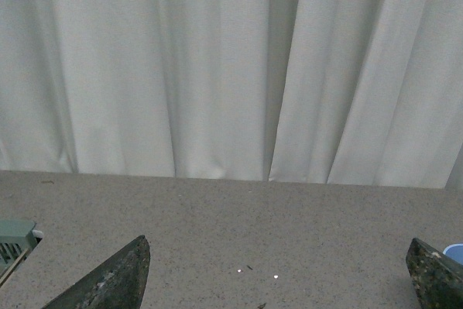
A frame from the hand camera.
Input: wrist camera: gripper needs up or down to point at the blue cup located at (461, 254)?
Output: down
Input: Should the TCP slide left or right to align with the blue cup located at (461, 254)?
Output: right
